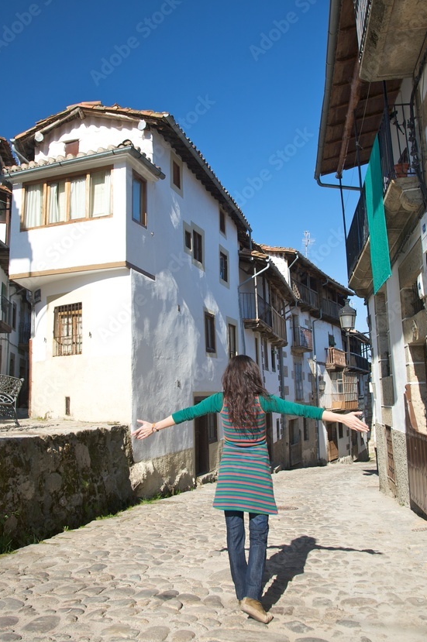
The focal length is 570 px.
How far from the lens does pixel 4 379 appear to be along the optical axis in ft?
28.7

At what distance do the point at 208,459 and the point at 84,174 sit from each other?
8195 millimetres

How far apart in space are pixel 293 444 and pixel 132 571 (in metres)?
22.3

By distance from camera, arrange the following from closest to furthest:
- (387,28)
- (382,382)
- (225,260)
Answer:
(387,28) → (382,382) → (225,260)

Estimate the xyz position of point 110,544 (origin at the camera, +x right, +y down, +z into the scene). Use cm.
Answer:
(-126, 271, 704)

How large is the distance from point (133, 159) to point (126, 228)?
4.96ft

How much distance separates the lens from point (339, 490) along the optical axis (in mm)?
13294

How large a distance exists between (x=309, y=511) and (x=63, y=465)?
13.4 feet

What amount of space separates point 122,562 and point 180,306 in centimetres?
881

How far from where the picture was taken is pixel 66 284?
1223 centimetres

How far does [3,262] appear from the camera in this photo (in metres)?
23.4

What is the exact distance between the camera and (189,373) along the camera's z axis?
14.4 m

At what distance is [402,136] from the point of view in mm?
9327

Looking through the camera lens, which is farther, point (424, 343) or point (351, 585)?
point (424, 343)

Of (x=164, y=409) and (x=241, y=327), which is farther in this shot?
(x=241, y=327)

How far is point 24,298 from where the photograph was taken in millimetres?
27759

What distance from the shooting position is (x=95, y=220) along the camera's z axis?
11.6 meters

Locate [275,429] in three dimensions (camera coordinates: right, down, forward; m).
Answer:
(2.60, 4.53, 24.08)

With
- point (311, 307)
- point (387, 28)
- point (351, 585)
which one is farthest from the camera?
point (311, 307)

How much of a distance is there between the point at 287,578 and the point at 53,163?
32.1ft

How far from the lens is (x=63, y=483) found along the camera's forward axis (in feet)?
26.8

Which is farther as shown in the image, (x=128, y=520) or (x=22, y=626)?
(x=128, y=520)

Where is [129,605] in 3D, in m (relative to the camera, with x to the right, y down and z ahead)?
(-0.64, 2.14, 4.36)
